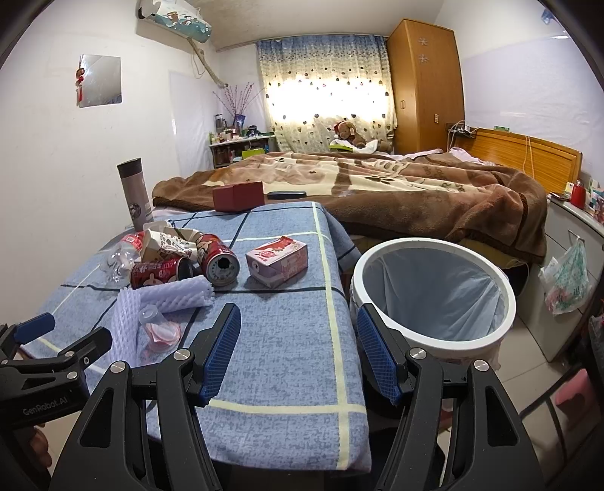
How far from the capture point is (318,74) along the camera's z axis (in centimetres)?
214.1

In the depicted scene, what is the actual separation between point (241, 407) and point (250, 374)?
1.36 inches

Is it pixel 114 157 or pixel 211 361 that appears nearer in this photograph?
pixel 211 361

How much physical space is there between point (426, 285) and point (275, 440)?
1.153 feet

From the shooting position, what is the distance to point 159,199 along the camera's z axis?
803 millimetres

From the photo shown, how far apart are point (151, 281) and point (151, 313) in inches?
3.05

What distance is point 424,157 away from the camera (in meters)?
1.609

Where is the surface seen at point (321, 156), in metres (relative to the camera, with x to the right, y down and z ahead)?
(0.187, -0.698, 1.611)

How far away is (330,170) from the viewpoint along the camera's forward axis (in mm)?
1134

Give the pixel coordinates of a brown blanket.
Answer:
[415, 189]

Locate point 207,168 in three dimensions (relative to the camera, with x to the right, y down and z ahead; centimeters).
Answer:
(-96.4, -90.6, 231.3)

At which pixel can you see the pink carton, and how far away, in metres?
[277,260], 0.283 metres

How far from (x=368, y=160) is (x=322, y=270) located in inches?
59.22

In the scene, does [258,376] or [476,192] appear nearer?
[258,376]

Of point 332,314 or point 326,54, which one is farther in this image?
point 326,54

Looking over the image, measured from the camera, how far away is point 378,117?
7.421 ft

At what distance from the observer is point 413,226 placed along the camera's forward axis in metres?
0.662

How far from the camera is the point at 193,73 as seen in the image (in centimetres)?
170.8

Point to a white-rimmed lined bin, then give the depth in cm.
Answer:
[433, 241], 34.9 cm

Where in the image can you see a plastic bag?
[566, 279]

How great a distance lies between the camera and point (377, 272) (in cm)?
35.3
